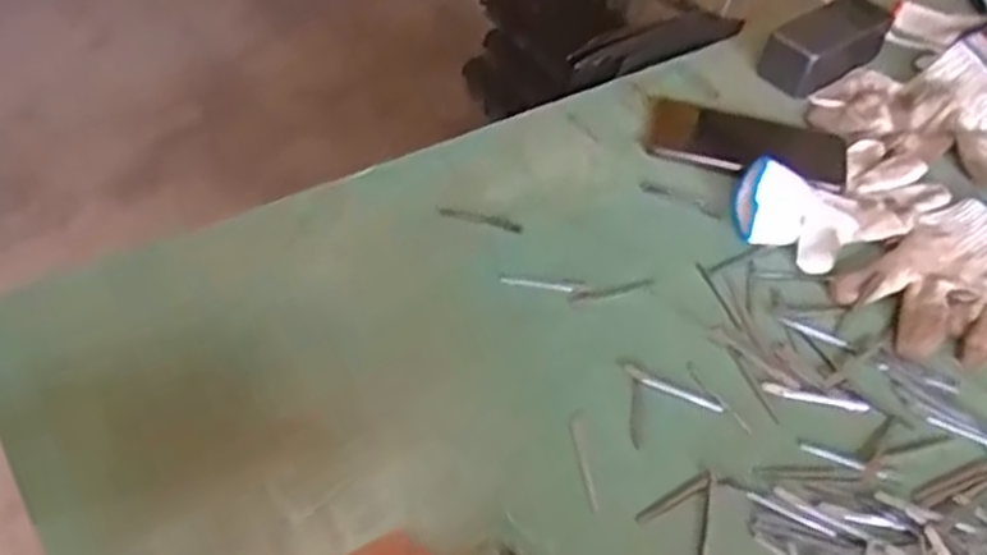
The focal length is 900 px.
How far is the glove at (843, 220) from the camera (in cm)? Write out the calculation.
Endpoints: (747, 170), (948, 204)
Real size ≈ 16.0 cm
Size in pixels = √((948 - 747)² + (204 - 170)²) = 204 px
Distance from the camera = focal length · real size / size in pixels = 900 · 16.0 / 204 = 70.6 cm
